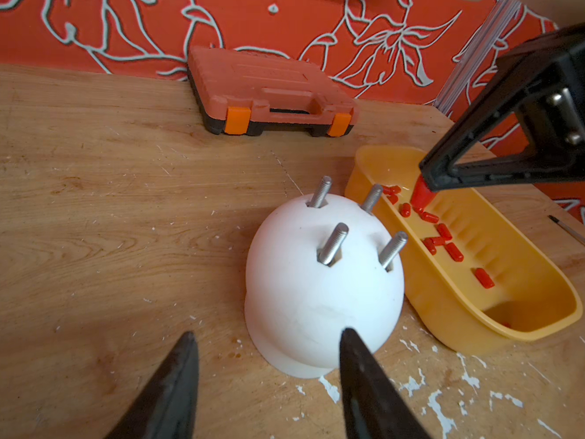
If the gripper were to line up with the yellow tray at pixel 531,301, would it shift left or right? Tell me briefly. For the yellow tray, it's right.
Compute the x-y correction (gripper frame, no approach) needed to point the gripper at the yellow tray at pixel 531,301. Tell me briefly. Move 0.289 m to the right and 0.171 m down.
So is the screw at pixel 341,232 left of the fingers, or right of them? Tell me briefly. From what I can see, right.
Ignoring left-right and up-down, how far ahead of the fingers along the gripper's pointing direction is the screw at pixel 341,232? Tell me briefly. Something like 0.071 m.
